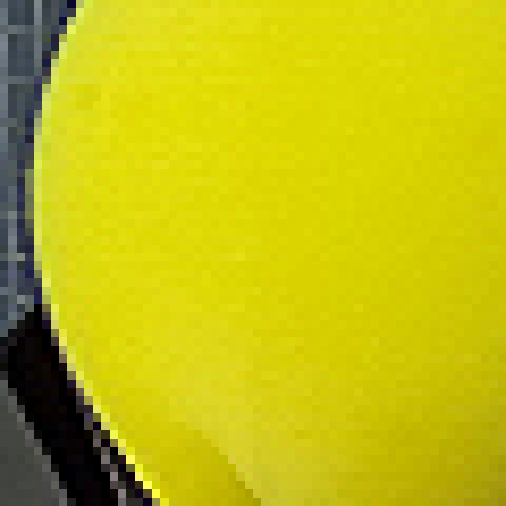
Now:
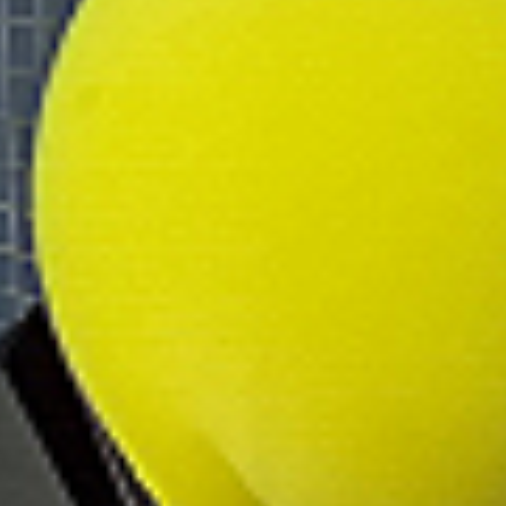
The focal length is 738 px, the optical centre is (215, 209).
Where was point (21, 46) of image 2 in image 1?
[20, 54]
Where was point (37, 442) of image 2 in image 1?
[37, 444]
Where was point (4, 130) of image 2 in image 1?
[3, 137]
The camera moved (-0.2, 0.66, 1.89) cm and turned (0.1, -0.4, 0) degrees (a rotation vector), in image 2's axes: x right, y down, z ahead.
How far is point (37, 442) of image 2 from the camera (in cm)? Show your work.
In image 1: (37, 444)
Lens distortion: small
Corrected for the turn = (37, 444) rotated by (-0.1, 0.4, 0) degrees = (42, 445)
Disparity in x = 42 - 37 = 5 px, too small to triangulate
Depth by eye ≈ 46.7 cm
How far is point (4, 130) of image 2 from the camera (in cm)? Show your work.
In image 1: (3, 137)
Lens distortion: small
Corrected for the turn = (3, 137) rotated by (-0.1, 0.4, 0) degrees = (9, 138)
Disparity in y = 138 - 130 = 8 px, too small to triangulate
Depth by eye ≈ 79.9 cm
